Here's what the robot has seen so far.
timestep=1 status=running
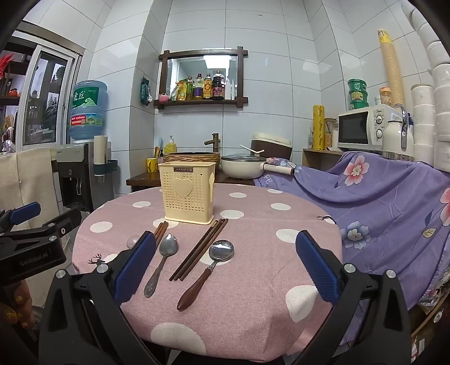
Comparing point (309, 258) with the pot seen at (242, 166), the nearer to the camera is point (309, 258).
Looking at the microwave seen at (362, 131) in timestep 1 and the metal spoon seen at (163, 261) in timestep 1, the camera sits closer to the metal spoon.
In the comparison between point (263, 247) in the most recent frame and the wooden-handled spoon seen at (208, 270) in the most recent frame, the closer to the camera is the wooden-handled spoon seen at (208, 270) in the most recent frame.
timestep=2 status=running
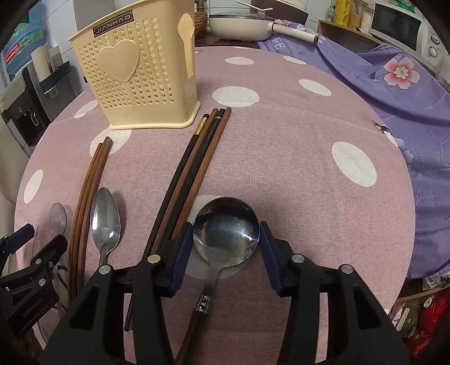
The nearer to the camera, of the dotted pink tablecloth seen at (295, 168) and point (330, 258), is point (330, 258).
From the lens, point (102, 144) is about 18.1 centimetres away.
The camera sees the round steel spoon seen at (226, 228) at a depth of 10.7 centimetres.
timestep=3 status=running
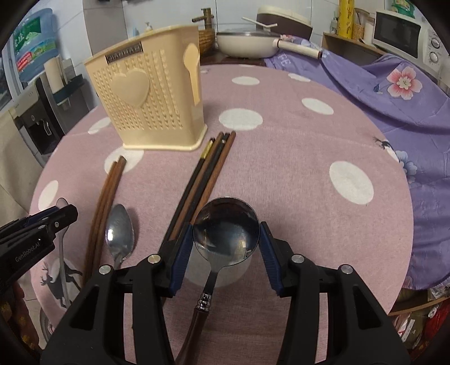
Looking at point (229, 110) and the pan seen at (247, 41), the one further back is the pan seen at (247, 41).
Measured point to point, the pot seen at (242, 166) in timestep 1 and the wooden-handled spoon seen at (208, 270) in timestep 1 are 75.5 centimetres apart.
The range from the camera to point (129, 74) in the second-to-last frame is 13.5 centimetres.
